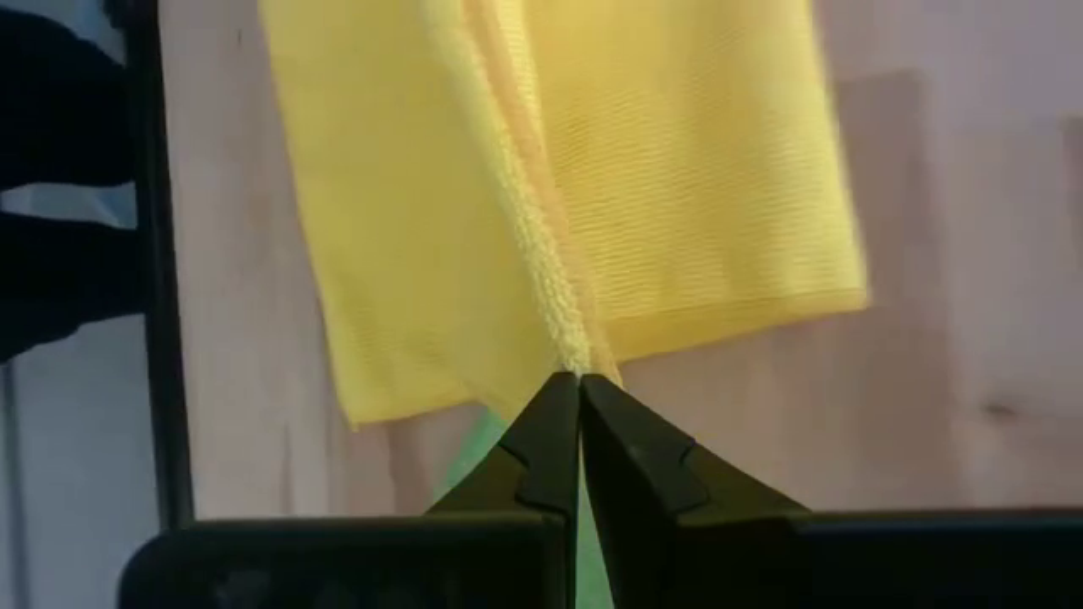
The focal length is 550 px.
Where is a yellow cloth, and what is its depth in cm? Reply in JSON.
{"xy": [572, 202], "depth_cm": 16.3}
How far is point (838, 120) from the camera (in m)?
0.15
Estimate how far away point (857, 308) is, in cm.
15.0
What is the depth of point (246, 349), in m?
0.22
